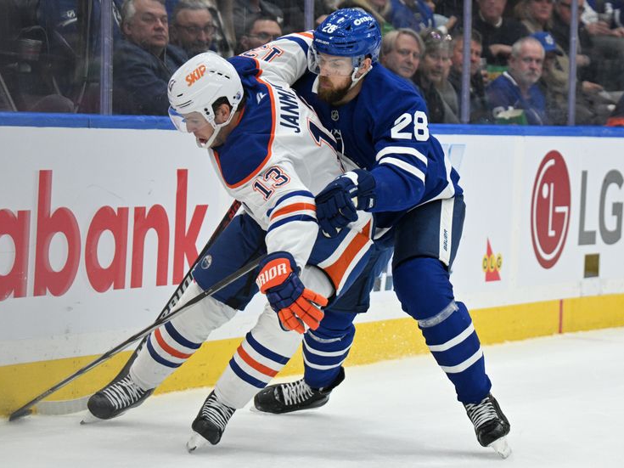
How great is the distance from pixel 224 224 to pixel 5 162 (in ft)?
3.09

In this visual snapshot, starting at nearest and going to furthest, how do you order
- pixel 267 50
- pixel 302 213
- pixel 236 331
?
pixel 302 213 < pixel 267 50 < pixel 236 331

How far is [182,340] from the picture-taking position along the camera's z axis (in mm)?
5979

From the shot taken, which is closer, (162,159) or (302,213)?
(302,213)

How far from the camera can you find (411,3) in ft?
29.0

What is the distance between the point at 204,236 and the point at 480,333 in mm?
2141

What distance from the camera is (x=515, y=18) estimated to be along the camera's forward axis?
31.4 feet

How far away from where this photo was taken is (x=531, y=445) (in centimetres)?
610

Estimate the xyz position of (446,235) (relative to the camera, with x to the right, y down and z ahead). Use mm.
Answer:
(373, 5, 5923)

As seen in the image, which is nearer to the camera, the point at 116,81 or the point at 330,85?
the point at 330,85

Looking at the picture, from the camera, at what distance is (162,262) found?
7084 mm

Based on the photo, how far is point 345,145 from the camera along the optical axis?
5973 millimetres

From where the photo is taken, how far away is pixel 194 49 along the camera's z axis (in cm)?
740

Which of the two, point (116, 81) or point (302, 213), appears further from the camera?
point (116, 81)

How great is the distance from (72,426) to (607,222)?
4.62 m

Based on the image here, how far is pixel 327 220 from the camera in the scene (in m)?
5.19

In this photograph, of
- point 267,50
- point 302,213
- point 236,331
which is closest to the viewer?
point 302,213

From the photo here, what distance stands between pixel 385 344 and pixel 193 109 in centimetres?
325

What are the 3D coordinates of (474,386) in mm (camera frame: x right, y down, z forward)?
(436, 411, 5720)

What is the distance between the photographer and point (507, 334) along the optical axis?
9.35 metres

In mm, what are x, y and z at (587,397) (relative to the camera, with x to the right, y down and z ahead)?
(952, 565, 7347)

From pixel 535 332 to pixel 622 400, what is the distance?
2.32 metres

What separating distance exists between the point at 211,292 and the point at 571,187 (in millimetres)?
4390
